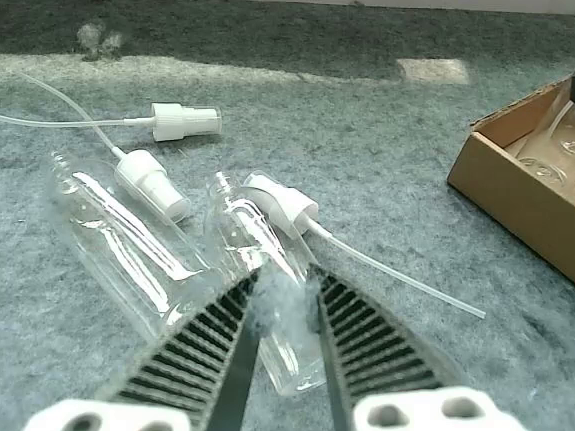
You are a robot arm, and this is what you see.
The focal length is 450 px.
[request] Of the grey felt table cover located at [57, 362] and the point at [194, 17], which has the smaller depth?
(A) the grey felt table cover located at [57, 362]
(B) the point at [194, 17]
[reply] (A) the grey felt table cover located at [57, 362]
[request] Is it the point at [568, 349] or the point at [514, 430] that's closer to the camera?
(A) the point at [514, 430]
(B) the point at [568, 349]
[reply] (A) the point at [514, 430]
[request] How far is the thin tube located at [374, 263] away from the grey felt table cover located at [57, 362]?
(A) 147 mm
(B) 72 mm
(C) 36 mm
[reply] (A) 147 mm
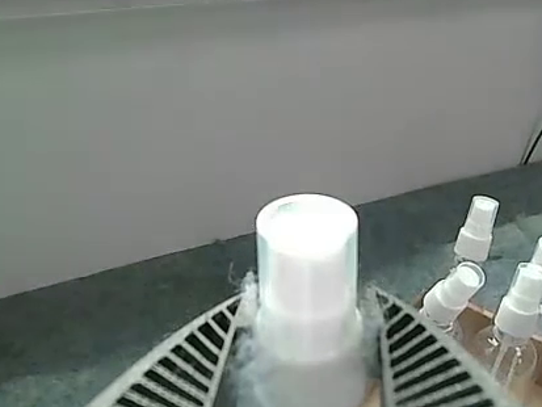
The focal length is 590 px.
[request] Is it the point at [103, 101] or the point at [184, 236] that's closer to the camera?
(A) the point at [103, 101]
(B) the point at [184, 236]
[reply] (A) the point at [103, 101]
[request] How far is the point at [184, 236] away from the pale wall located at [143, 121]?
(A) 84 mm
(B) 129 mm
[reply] (B) 129 mm
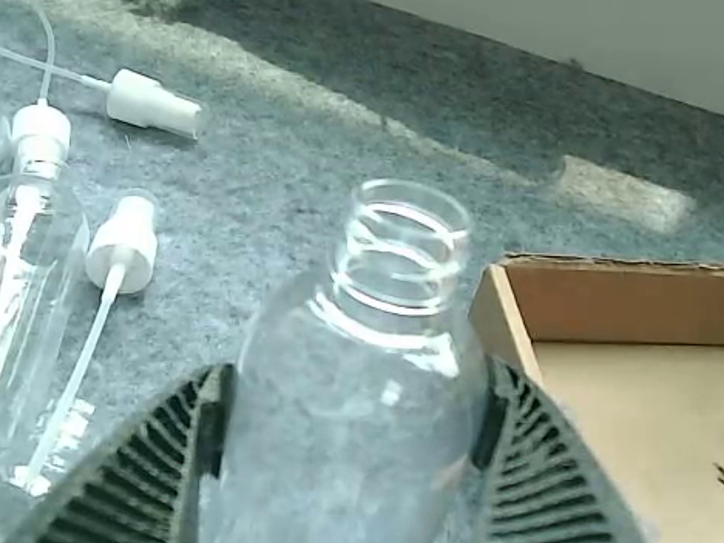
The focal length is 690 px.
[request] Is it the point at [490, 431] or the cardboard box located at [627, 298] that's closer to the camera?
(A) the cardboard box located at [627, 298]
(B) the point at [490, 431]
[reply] (B) the point at [490, 431]
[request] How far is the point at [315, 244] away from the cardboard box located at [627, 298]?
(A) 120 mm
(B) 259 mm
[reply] (A) 120 mm
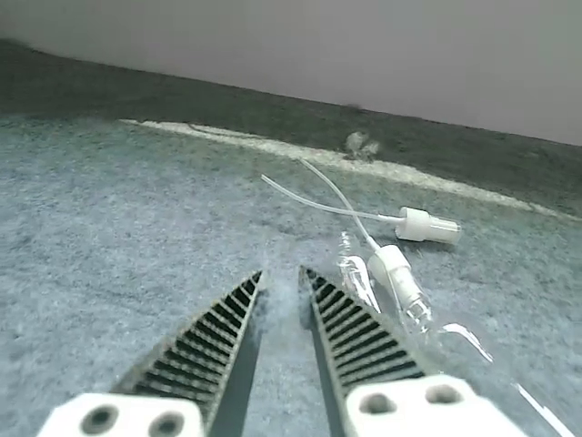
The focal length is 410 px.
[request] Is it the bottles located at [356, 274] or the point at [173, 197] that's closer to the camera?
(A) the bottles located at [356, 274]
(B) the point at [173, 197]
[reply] (A) the bottles located at [356, 274]
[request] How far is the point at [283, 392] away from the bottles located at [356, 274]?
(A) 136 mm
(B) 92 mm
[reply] (B) 92 mm
